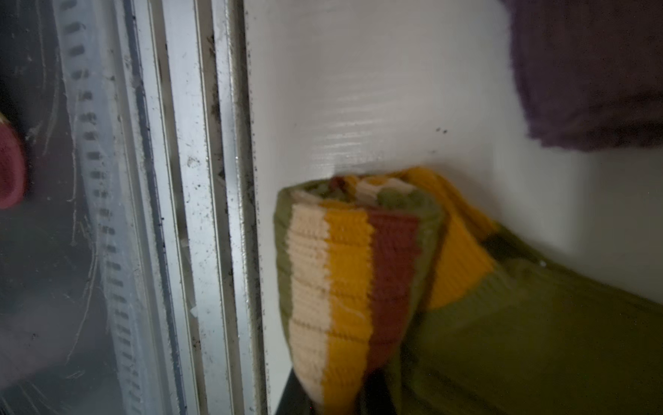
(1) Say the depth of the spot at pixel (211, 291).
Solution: about 13.8 centimetres
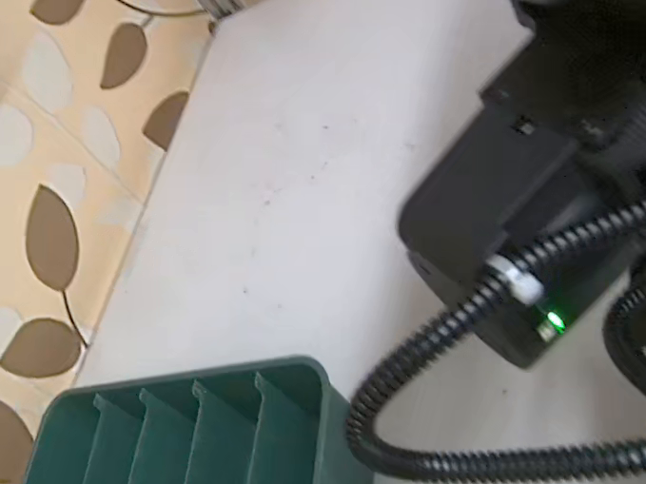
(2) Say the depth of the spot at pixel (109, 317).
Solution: about 70.7 centimetres
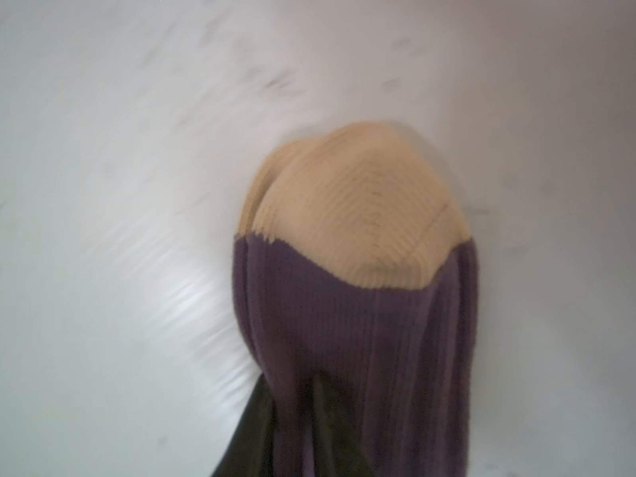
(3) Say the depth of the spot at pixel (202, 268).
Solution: about 10.0 centimetres
